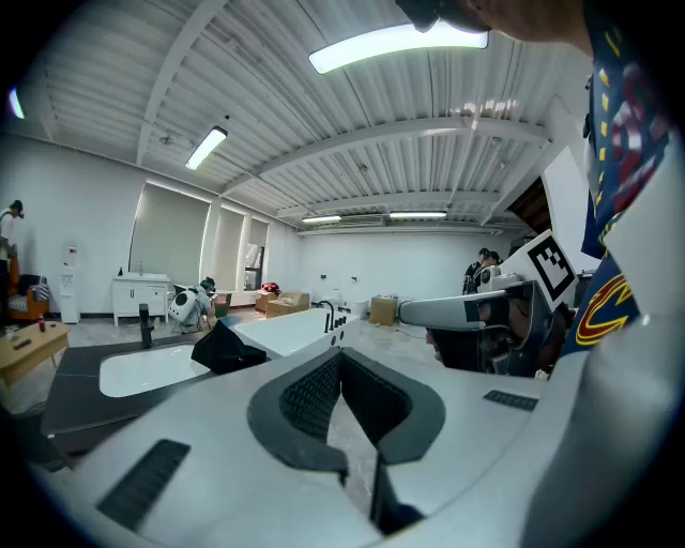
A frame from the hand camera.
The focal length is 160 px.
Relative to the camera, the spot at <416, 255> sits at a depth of 444.6 centimetres.
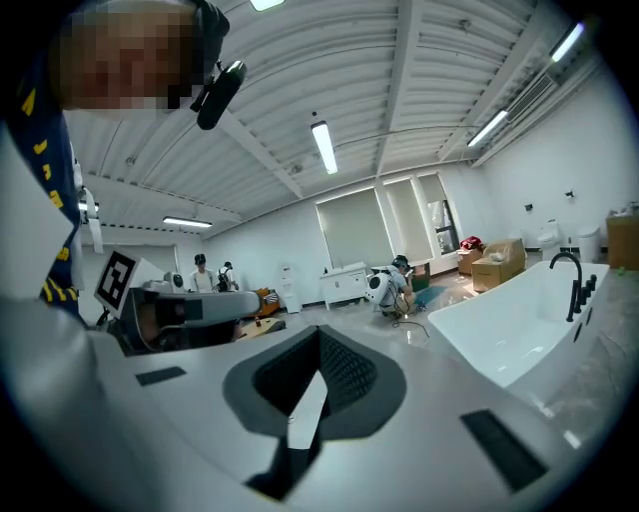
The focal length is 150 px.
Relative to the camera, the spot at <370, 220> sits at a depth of 361.7 centimetres.
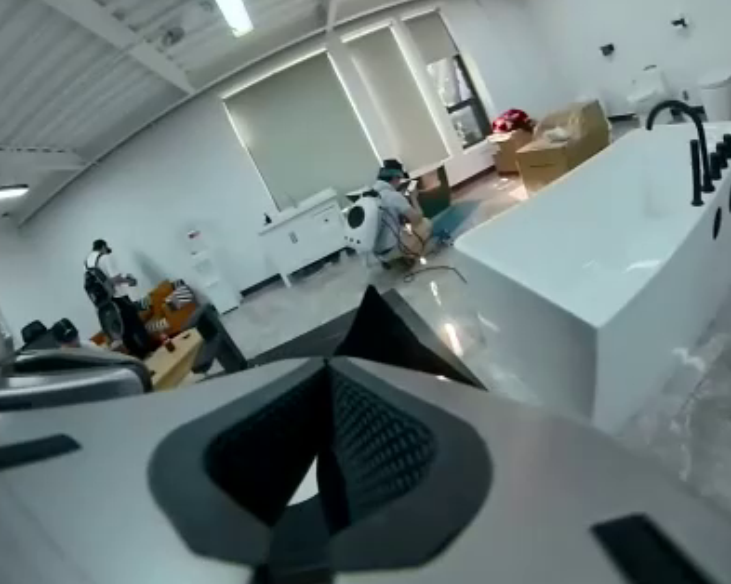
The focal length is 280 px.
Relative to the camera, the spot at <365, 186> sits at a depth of 365.7 centimetres.
